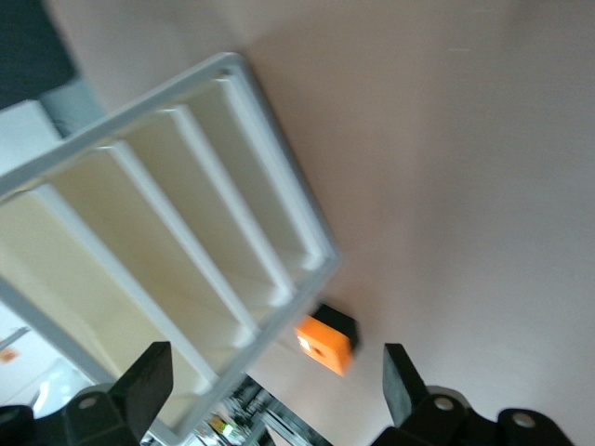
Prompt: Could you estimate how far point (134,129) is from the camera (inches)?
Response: It's roughly 13.3 in from the lens.

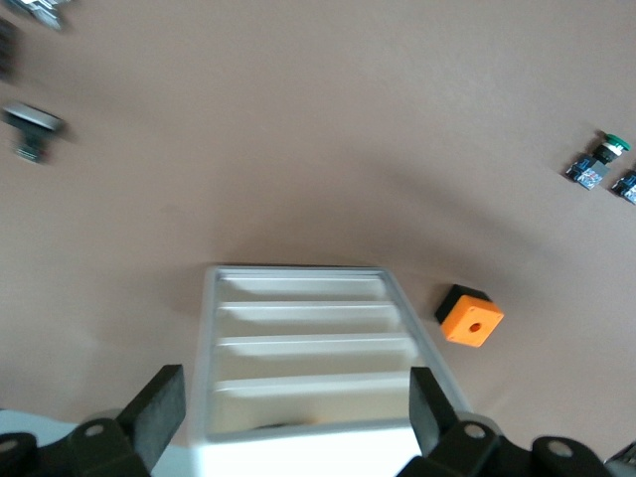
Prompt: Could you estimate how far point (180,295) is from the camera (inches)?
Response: It's roughly 24.1 in from the lens.

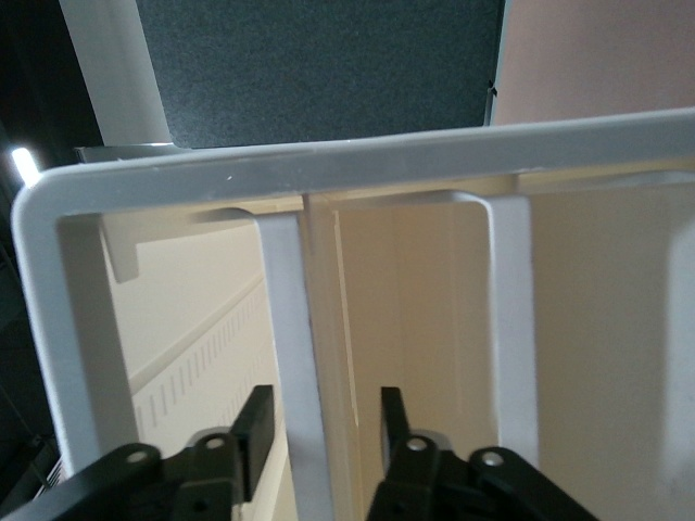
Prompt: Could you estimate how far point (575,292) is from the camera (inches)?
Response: It's roughly 7.0 in from the lens.

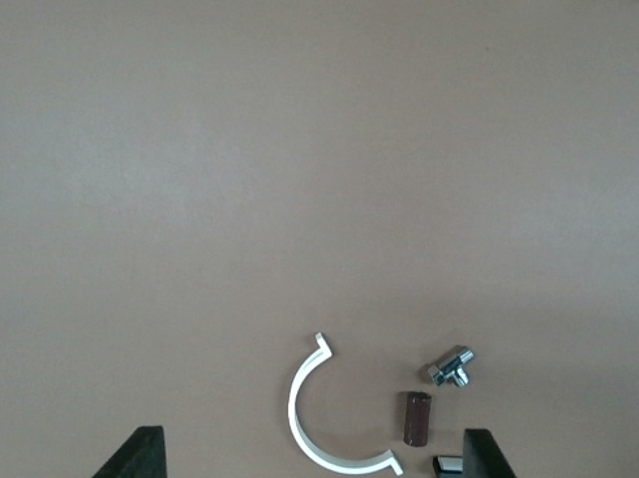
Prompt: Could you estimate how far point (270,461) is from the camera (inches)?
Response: It's roughly 24.4 in from the lens.

